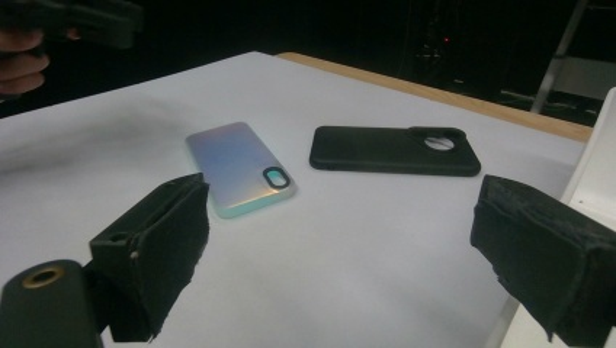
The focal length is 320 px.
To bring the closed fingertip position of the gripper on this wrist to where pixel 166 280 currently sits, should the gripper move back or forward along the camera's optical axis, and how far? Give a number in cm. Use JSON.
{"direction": "back", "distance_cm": 4.0}

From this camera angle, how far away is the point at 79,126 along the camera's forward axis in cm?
40.4

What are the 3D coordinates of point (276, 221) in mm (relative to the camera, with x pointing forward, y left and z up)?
(258, 25, -39)

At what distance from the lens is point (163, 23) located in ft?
3.439

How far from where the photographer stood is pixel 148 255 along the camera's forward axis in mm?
65

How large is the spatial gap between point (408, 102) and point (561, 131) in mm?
194

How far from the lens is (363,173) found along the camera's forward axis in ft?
1.011

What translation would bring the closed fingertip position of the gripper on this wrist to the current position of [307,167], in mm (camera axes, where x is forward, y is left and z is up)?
(206, 9, 13)

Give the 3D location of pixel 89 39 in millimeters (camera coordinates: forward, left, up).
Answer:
(257, 179, 110)

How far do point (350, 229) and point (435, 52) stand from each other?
186.0cm

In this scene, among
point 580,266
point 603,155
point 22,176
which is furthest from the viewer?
point 22,176

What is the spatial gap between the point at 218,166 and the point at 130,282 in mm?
257

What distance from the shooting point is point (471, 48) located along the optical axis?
1800mm

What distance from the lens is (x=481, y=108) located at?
1.525 ft

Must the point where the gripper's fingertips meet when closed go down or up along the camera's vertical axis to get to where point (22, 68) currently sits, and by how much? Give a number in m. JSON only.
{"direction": "up", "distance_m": 0.095}

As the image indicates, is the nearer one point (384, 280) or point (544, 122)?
point (384, 280)

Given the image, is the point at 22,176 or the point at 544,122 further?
the point at 544,122

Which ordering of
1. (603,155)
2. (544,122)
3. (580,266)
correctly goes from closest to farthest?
(580,266) → (603,155) → (544,122)

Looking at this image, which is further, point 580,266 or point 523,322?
point 523,322

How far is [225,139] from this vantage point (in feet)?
1.160

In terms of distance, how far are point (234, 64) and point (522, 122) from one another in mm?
482

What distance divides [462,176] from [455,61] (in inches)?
77.18

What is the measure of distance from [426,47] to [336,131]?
172.4cm

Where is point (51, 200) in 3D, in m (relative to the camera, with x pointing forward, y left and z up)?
(0.285, 0.233, -0.025)

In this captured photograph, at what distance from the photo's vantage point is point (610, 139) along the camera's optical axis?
0.772 ft

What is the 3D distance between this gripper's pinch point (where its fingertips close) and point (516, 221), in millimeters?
56

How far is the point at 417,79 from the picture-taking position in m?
1.748
